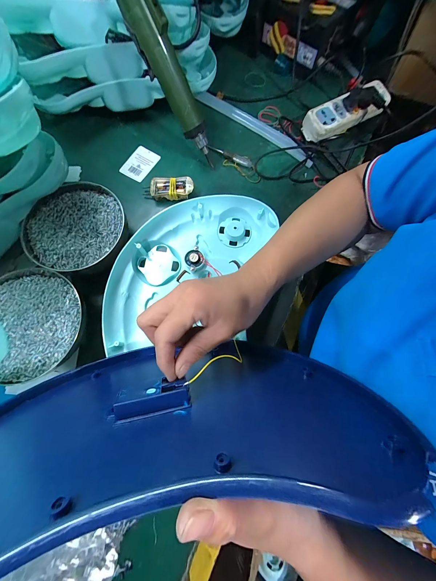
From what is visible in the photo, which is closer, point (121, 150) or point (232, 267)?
point (232, 267)

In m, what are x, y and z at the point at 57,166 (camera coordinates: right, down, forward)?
(-0.219, -0.170, 0.322)

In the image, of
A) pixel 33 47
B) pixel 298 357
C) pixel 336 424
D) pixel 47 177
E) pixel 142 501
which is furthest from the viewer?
pixel 33 47

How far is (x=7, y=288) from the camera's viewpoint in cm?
32.1

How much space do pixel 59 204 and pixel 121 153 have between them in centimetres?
16.9

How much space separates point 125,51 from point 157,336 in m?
0.43

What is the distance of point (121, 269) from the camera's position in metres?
0.34

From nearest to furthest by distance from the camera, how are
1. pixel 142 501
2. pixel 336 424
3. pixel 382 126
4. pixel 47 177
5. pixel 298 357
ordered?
pixel 142 501
pixel 336 424
pixel 298 357
pixel 47 177
pixel 382 126

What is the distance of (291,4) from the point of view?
1.174 feet

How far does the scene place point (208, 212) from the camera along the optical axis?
374 millimetres

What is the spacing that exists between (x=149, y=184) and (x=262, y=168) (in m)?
0.21

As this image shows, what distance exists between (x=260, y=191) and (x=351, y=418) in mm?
381

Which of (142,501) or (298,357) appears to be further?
(298,357)

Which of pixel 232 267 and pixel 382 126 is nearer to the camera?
pixel 232 267

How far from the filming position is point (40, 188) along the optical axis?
322 millimetres

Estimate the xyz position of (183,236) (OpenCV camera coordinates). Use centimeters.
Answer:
(-5.5, -8.6, 37.7)

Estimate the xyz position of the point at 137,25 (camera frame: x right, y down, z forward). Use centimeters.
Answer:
(-10.2, -33.4, 29.7)

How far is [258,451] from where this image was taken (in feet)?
0.53

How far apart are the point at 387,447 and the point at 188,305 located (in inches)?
6.43

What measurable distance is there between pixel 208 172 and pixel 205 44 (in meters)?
0.17

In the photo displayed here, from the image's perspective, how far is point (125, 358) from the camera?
295 mm

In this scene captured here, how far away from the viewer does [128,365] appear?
0.955 feet

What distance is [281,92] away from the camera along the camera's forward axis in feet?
1.50
